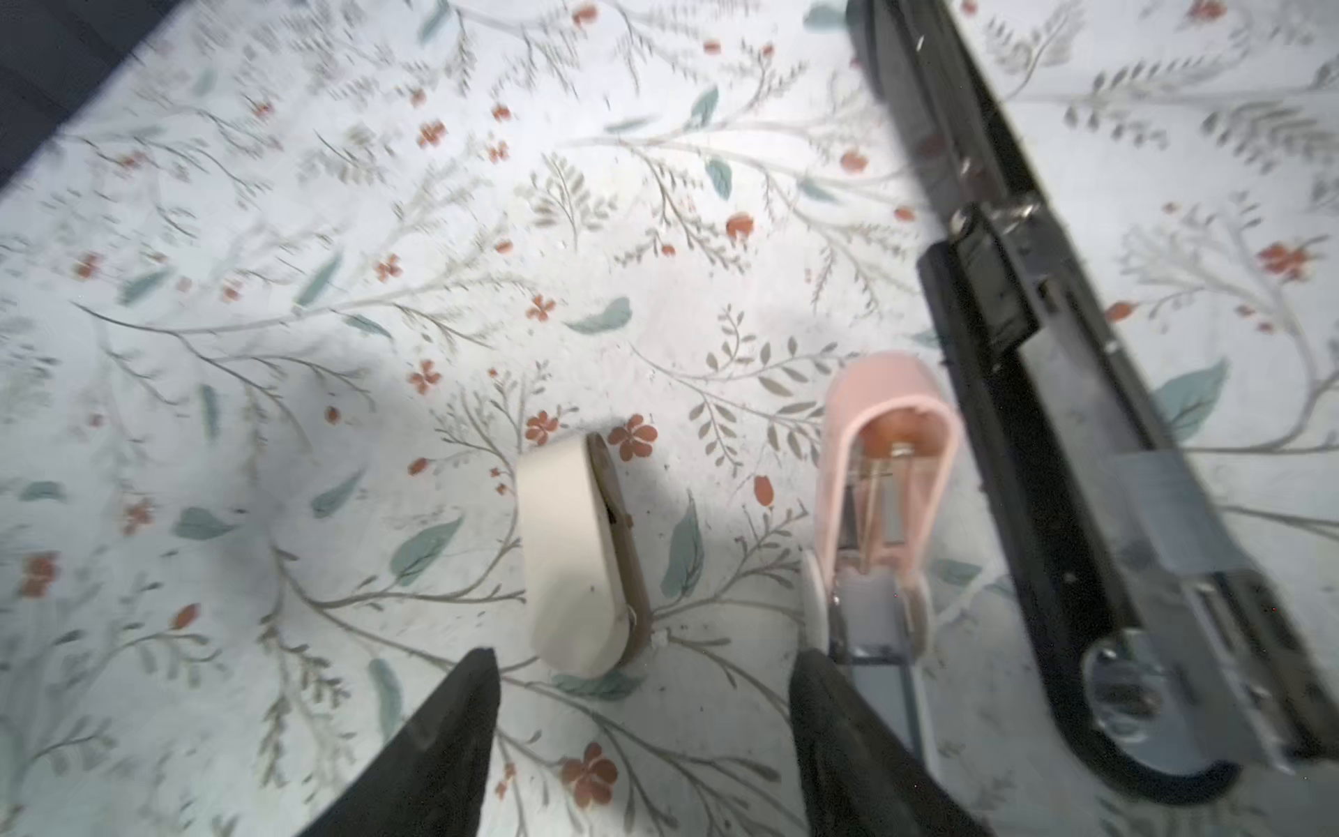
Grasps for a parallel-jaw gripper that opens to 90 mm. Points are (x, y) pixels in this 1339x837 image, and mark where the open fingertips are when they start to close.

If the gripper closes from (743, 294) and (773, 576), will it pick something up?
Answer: No

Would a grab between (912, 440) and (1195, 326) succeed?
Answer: No

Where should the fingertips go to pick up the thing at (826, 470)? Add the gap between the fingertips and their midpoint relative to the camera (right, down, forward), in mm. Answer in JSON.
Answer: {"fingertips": [[714, 487], [1040, 506]], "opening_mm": 72, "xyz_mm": [52, 20, 111]}

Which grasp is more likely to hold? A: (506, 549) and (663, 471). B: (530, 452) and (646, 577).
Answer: A

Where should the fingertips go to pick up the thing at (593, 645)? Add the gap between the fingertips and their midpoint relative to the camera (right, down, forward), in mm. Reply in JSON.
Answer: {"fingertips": [[492, 584], [701, 538]], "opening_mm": 67, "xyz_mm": [-16, 45, 146]}

